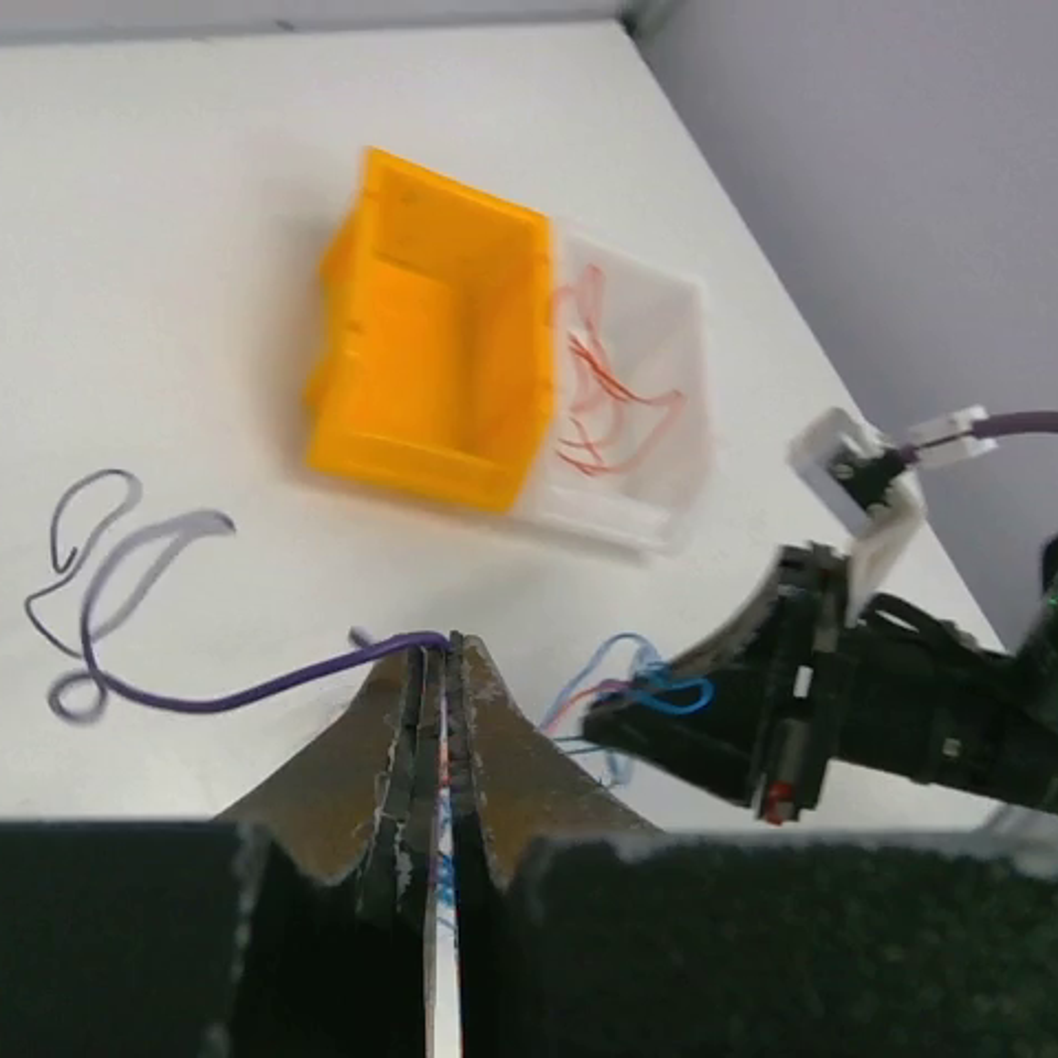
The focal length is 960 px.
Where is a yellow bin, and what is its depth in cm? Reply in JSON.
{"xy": [433, 375], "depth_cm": 59.1}
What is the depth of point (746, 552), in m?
0.658
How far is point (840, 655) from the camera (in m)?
0.361
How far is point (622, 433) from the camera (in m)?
0.637
